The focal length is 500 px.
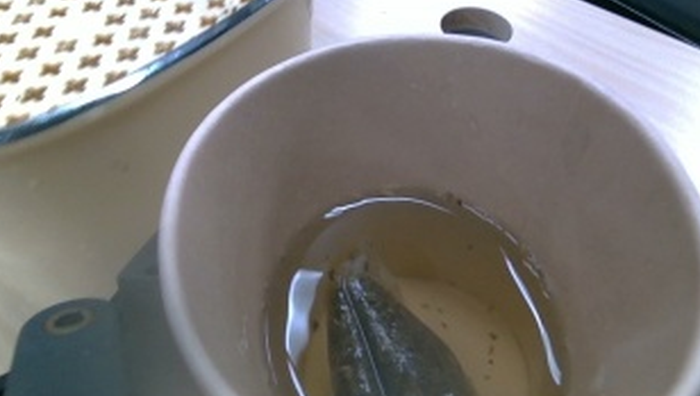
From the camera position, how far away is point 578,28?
0.340 metres

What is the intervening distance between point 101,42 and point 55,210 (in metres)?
0.067

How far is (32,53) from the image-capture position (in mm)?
157

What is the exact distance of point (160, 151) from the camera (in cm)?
12.5

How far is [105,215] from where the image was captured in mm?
133

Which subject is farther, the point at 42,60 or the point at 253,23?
the point at 42,60

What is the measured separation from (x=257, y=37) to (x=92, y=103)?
0.046 meters

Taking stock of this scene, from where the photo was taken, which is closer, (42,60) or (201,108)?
(201,108)

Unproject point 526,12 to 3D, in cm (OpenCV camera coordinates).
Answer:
(12.8, -13.5, 35.2)

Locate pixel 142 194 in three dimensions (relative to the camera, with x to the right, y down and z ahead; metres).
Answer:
(-0.056, -0.001, 0.133)

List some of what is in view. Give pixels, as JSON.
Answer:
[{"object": "dark tea bag", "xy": [394, 367]}]

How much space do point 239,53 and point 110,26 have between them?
6.6 cm

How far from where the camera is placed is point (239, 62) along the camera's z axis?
129mm

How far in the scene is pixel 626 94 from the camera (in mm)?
299

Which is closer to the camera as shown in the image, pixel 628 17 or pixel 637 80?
pixel 637 80

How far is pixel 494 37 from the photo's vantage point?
1.130ft

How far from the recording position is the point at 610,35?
0.336 meters
